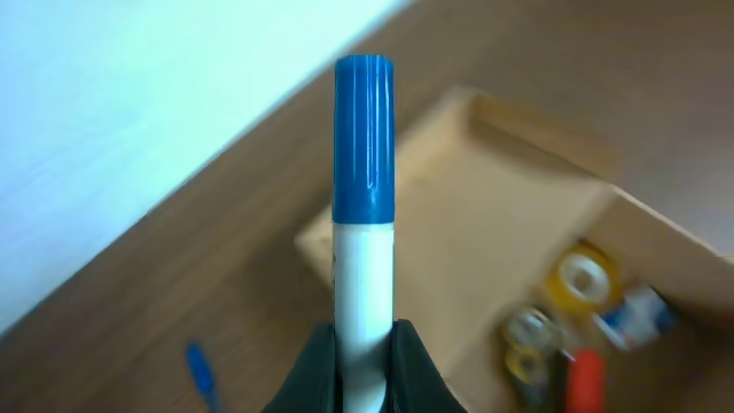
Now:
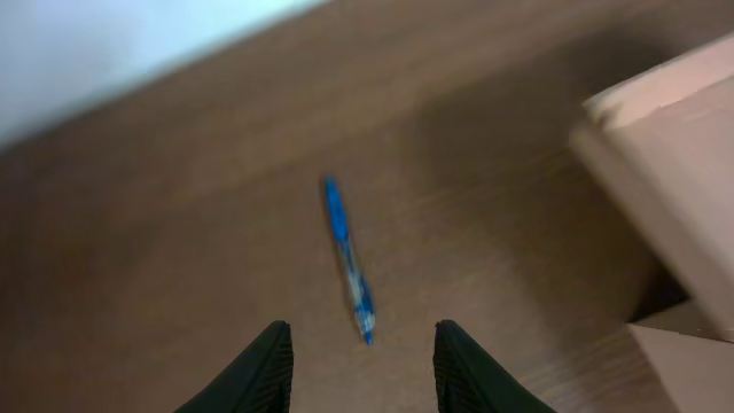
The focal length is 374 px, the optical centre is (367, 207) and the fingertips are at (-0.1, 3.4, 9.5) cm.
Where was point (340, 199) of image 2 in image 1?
[201, 358]
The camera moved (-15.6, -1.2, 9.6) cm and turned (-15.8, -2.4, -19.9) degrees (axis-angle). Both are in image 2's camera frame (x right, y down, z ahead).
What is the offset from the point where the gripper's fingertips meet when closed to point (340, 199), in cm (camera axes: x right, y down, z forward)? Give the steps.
Match in image 1: (201, 358)
Lens distortion: small
Without the rotation = (201, 358) rotated by (15.8, 2.4, 19.9) degrees = (205, 191)
Disparity in x = 205 − 340 = -135 px
Pixels from centre = 205 − 367 = -162 px
Depth = (focal length × move right − pixels from centre × move ahead) ÷ disparity = (374 × (-15.6) − (-162) × 9.6) ÷ (-135) = (-5834.4 − (-1555.2)) ÷ (-135) = -4279.2 ÷ (-135) = 31.7 cm
Right of the camera = (x − centre x) × depth ÷ focal length = (340 − 367) × 31.7 ÷ 374 = -2.3 cm
Down from the camera = (y − centre y) × depth ÷ focal length = (199 − 207) × 31.7 ÷ 374 = -0.7 cm
Offset = (right, down, depth) − fingertips = (-2.3, -0.7, 31.7) − (-0.1, 3.4, 9.5) = (-2.2, -4.1, 22.2) cm
Would closing now pinch that exact spot? no
